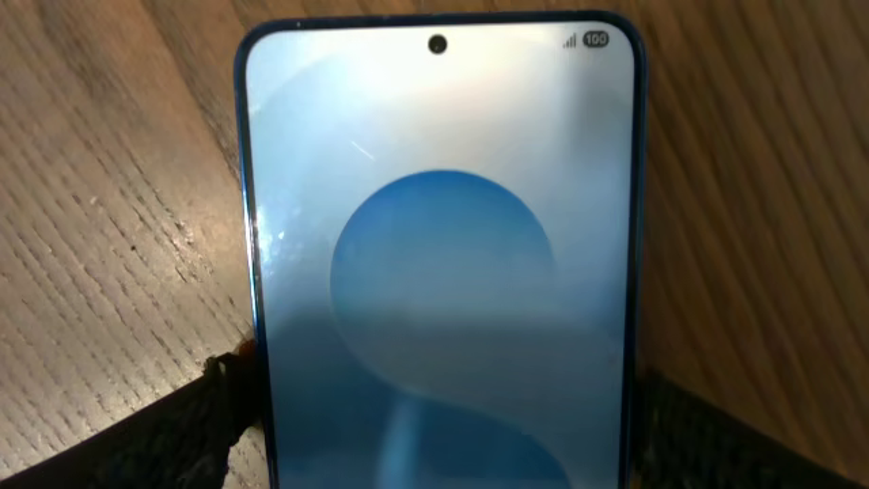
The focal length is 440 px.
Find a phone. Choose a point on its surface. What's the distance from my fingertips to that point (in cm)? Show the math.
Where the fingertips would meet: at (432, 400), depth ~ 9.5 cm
Phone: at (441, 128), depth ~ 8.0 cm
Ahead = object depth - fingertip depth = 8.0 - 9.5 = -1.5 cm
Right of the fingertips ~ 0.2 cm
Down from the fingertips ~ -5.5 cm
Distance = sqrt(ahead**2 + right**2 + down**2) = sqrt((-1.5)**2 + 0.2**2 + (-5.5)**2) = 5.7 cm
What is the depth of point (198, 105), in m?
0.091
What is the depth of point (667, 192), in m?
0.093
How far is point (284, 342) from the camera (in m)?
0.087
